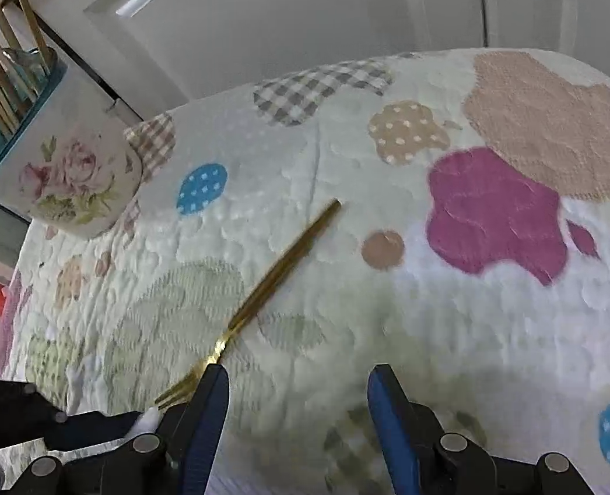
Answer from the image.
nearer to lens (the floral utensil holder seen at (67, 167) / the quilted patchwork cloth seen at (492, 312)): quilted patchwork cloth
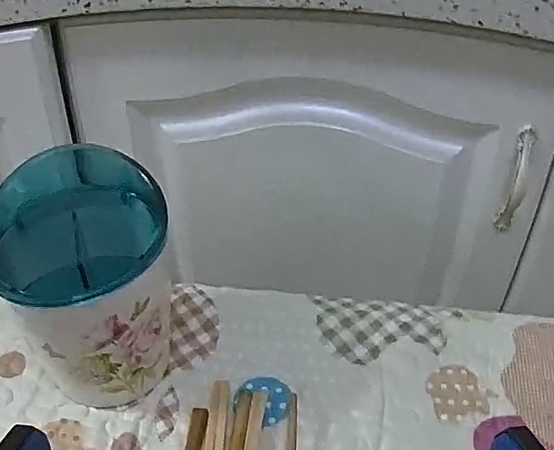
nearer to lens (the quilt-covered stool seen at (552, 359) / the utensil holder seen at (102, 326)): utensil holder
